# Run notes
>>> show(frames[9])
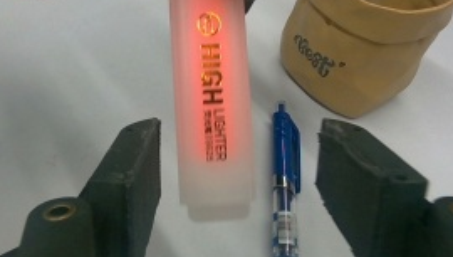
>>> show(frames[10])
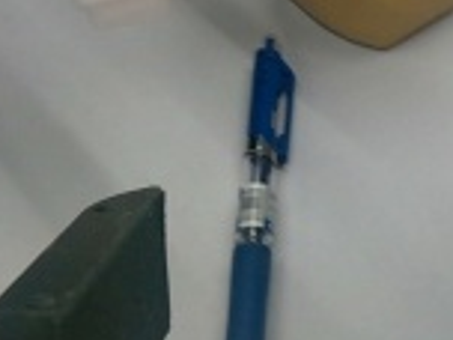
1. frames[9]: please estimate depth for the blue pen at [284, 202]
It's 0.181 m away.
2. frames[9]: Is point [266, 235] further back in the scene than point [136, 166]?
Yes.
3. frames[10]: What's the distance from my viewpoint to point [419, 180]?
Roughly 0.205 m from the viewpoint.
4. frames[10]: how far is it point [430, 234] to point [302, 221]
It comes to 0.040 m.
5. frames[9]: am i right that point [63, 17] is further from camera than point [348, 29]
Yes.
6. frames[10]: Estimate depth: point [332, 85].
Estimated at 0.239 m.
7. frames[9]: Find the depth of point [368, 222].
I'd say 0.077 m.
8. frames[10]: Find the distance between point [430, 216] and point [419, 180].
~0.014 m
